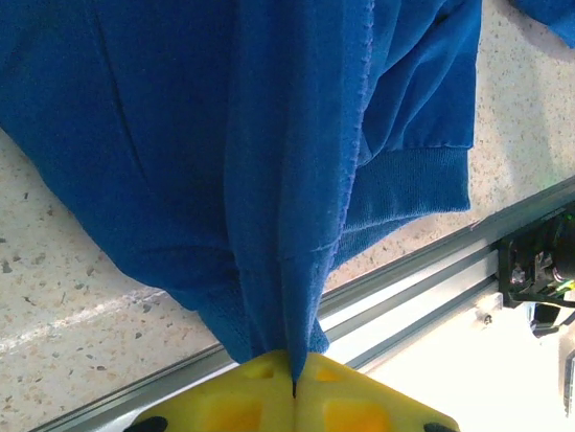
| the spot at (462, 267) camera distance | 33cm. |
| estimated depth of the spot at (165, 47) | 15cm. |
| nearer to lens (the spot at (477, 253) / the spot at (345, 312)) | The spot at (345, 312). |
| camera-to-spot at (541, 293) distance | 39cm. |
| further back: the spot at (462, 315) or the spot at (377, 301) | The spot at (462, 315). |
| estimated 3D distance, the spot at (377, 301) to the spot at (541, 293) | 22cm. |
